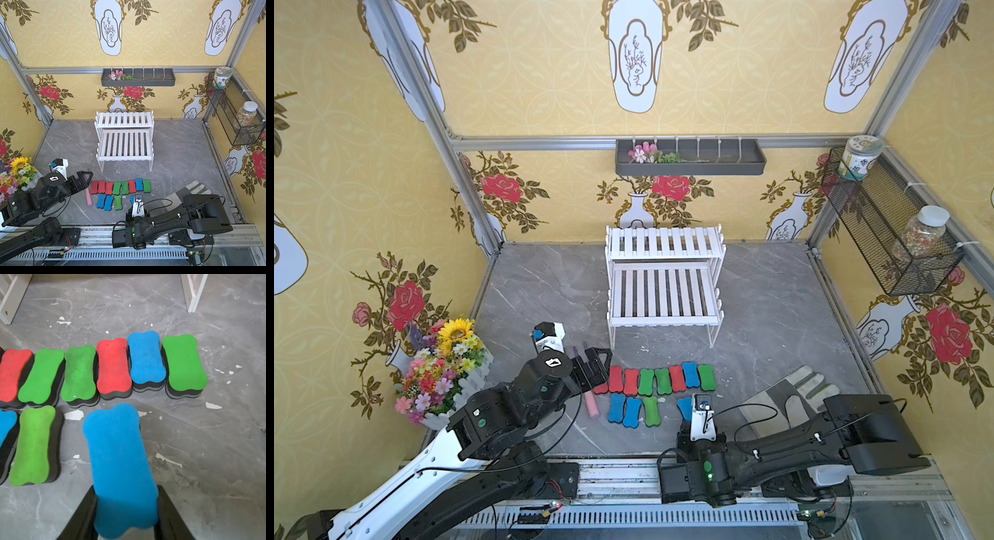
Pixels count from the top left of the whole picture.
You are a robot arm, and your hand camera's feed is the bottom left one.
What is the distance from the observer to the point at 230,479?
0.474 feet

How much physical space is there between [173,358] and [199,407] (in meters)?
0.06

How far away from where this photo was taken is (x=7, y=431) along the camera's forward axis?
14.1cm

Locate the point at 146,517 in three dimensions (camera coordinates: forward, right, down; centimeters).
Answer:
(7.6, 0.6, 5.3)

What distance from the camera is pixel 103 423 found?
96 mm

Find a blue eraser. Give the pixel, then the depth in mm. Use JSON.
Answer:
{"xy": [120, 458], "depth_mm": 87}

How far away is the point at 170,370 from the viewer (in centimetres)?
16.5

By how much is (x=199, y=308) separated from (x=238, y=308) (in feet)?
0.18

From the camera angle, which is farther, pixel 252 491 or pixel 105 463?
pixel 252 491

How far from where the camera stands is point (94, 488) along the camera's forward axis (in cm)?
8.2

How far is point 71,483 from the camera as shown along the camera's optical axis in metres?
0.14

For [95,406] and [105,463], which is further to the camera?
[95,406]

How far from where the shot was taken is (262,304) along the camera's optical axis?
230 mm

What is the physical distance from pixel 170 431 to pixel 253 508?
0.09 metres

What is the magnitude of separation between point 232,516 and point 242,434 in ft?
0.24

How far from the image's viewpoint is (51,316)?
0.23m

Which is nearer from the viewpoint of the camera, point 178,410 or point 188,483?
point 188,483

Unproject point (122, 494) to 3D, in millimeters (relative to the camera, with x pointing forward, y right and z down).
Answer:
(80, -6, 44)
